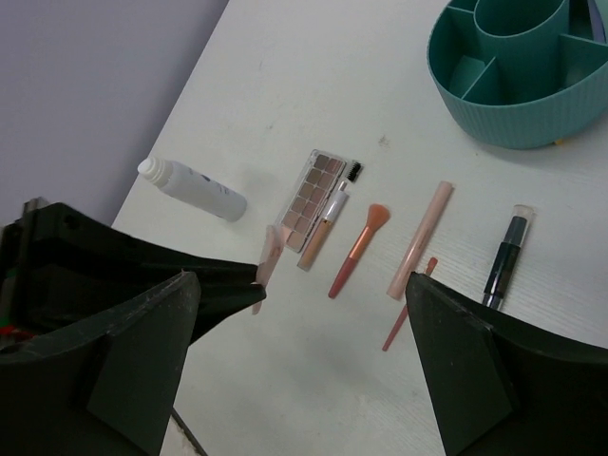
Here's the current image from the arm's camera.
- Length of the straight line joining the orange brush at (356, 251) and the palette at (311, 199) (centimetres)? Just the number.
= 10.0
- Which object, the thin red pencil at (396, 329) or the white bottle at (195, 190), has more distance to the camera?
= white bottle
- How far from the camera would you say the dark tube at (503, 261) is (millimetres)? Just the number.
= 327
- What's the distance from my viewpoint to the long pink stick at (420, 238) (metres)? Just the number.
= 0.380
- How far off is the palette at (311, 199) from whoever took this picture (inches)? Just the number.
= 18.8
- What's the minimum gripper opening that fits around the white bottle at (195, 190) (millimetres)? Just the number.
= 43
